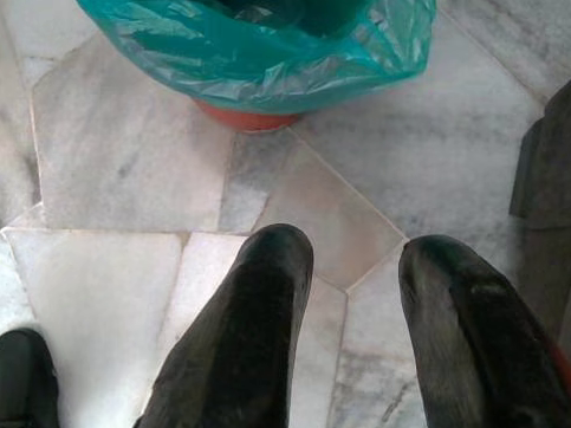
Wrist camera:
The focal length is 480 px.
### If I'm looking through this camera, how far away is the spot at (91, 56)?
approximately 67.9 centimeters

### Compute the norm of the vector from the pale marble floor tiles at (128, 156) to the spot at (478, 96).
approximately 51.0 centimeters

